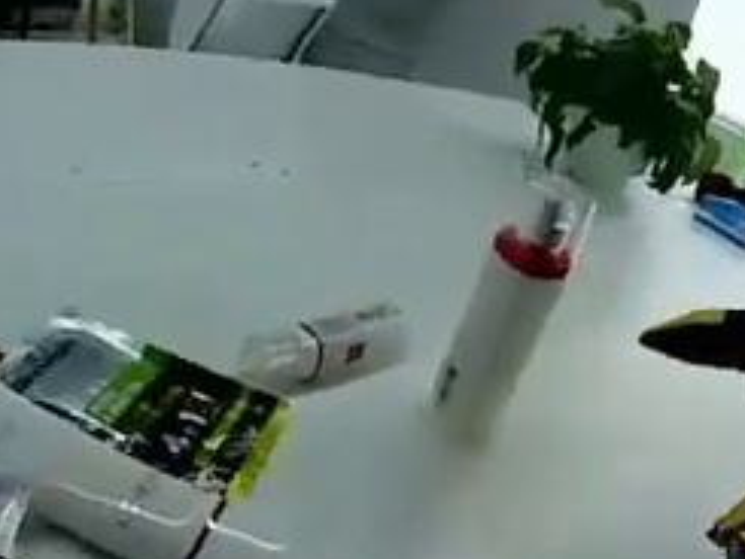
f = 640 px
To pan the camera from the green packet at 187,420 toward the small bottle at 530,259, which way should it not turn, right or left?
left
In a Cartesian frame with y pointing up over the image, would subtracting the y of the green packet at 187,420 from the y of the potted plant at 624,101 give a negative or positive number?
positive
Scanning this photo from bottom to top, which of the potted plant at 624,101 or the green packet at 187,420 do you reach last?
the potted plant
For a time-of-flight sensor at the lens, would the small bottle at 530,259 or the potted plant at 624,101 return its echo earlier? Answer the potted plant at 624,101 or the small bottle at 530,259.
the small bottle
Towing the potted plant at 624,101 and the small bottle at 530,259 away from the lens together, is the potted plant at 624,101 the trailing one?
no
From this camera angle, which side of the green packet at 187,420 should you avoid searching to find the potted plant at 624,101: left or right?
left
